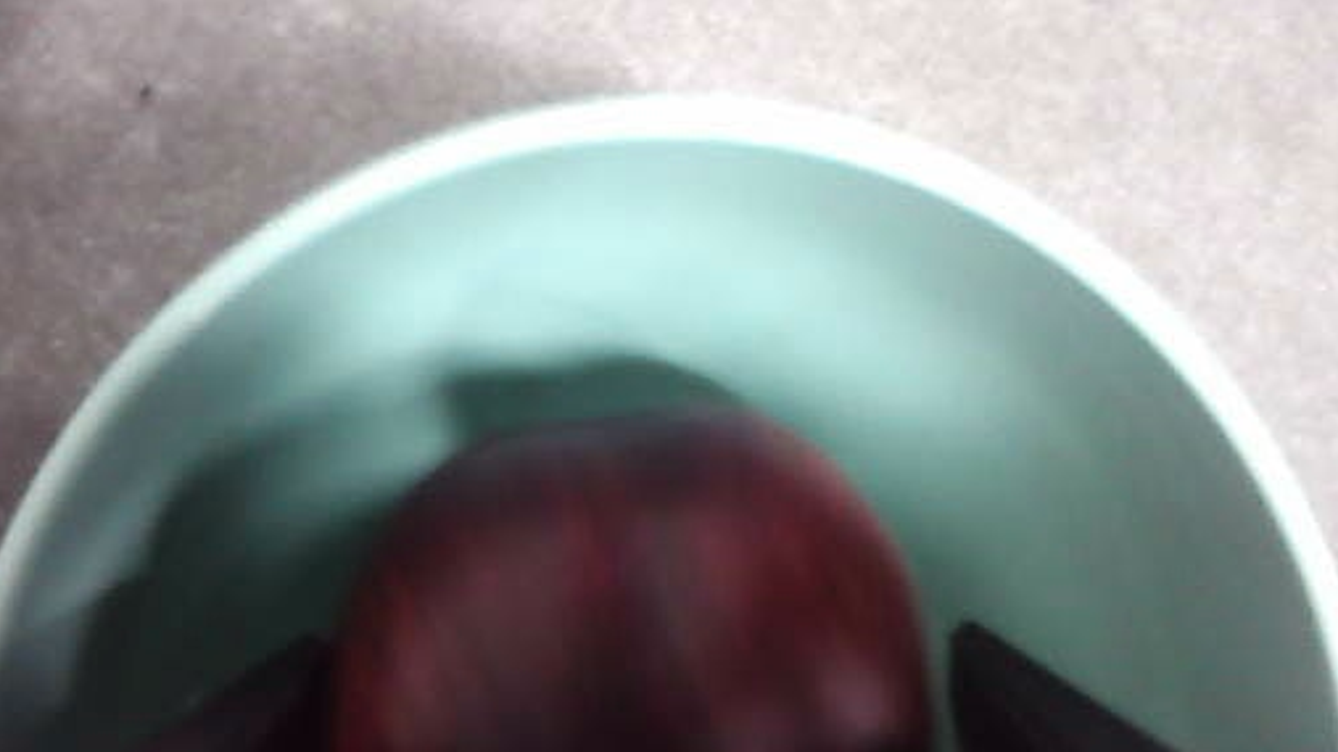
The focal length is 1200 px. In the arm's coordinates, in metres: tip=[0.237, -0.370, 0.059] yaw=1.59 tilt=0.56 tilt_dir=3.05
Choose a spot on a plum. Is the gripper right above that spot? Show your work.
Plum: pixel (632, 697)
Spot straight below the gripper: (655, 664)
Offset right in the image: about -0.004 m
Offset up in the image: about -0.002 m
Image right, in the arm's axes = (cos(yaw), sin(yaw)) = (cos(1.59), sin(1.59)) = (-0.019, 1.000)
Image up, in the arm's axes = (-sin(yaw), cos(yaw)) = (-1.000, -0.019)
Move = offset right * image right + offset up * image up = -0.004 * (-0.019, 1.000) + (-0.002) * (-1.000, -0.019) = (0.002, -0.004) m
New position = tip + move = (0.237, -0.370) + (0.002, -0.004) = (0.239, -0.374) m
Distance to move = sqrt(0.002^2 + (-0.004)^2) = 0.004 m
Lined up (within 0.02 m)? 0.004 < 0.02, so yes
